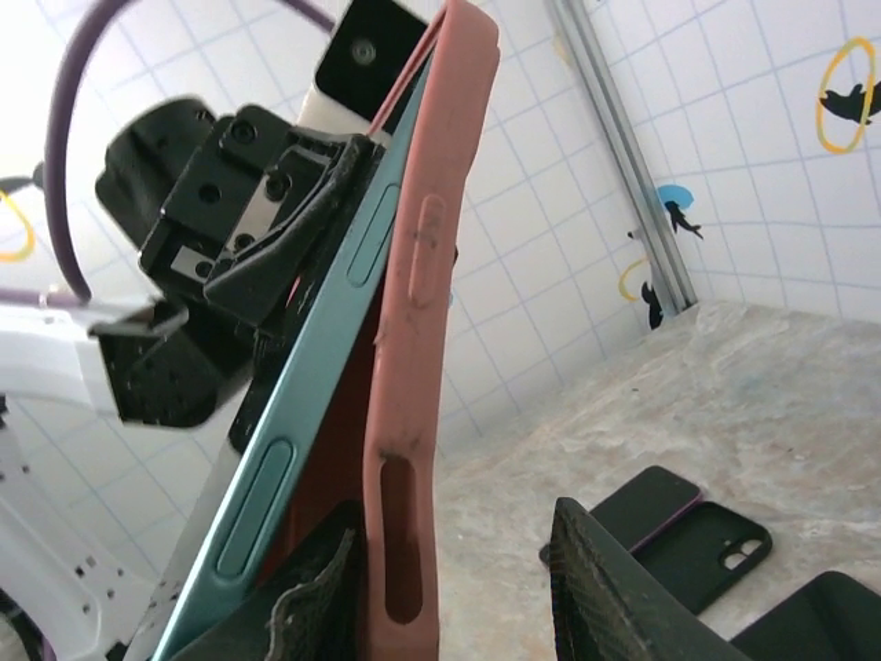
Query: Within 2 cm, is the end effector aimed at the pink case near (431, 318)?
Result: No
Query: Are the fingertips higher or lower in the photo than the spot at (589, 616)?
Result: Higher
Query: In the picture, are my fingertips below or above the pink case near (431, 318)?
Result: Below
